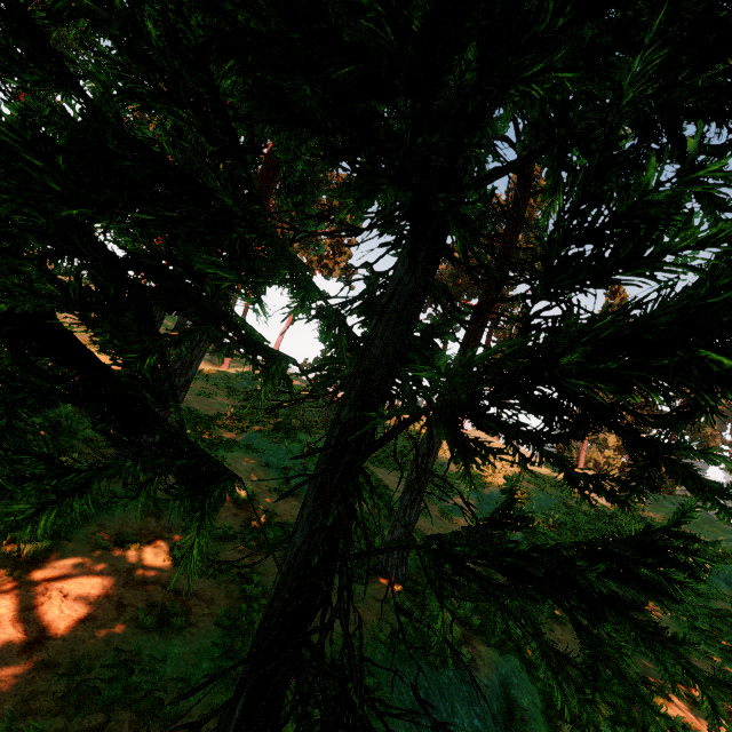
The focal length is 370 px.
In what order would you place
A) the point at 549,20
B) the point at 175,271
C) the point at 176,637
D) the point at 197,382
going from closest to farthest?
1. the point at 549,20
2. the point at 175,271
3. the point at 176,637
4. the point at 197,382

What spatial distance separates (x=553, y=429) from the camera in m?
1.98

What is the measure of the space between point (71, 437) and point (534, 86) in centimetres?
1306

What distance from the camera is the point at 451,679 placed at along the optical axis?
273 inches

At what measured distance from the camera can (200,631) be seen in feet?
20.0

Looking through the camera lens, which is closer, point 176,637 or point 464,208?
point 464,208

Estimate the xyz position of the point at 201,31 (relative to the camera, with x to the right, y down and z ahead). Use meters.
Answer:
(-0.94, -1.91, 2.09)

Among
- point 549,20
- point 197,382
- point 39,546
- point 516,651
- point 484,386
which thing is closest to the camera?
point 549,20

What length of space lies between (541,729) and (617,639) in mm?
5779

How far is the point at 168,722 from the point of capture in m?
4.68

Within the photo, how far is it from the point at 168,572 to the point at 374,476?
42.3 ft

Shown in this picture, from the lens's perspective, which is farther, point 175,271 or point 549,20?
point 175,271

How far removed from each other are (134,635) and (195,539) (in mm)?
5503

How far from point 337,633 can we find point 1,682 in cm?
465

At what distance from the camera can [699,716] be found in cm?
951

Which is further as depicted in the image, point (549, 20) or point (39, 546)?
point (39, 546)

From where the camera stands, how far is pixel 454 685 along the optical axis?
22.6 feet

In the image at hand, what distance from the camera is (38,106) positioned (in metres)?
1.83

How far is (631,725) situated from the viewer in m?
8.24

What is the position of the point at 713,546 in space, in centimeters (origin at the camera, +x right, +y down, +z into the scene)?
(319, 166, 337)

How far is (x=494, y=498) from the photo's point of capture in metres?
21.3

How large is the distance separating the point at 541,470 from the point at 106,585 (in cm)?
3684

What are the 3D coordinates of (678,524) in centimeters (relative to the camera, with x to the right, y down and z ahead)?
(261, 132, 305)
